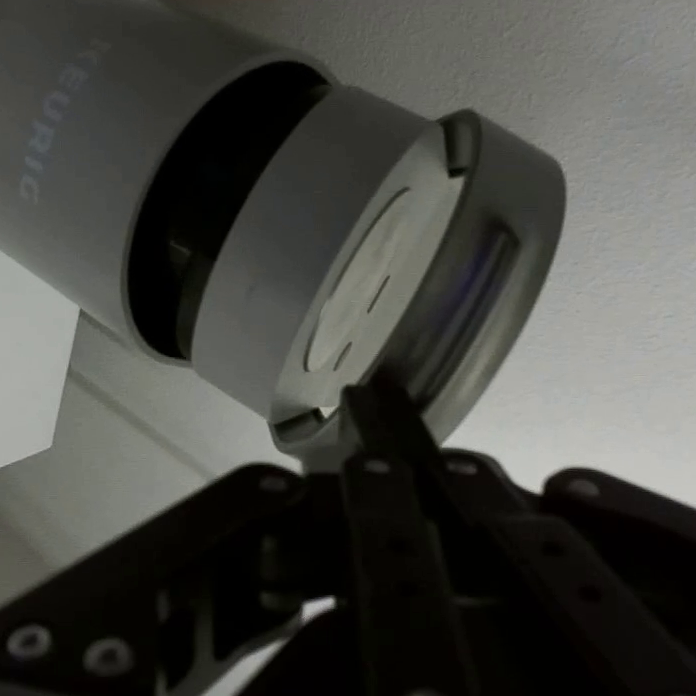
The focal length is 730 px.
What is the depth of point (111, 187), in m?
0.206
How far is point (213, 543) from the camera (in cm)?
10.4
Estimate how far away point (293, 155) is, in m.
0.195
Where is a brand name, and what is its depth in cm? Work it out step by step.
Pixel: (74, 75)
Edge pixels: (19, 195), (91, 41)
Size in the image = √((91 - 19)² + (195 - 41)²) = 170 px
Real size ≈ 5.1 cm
Distance = focal length × real size / size in the image = 730 × 5.1 / 170 = 21.9 cm
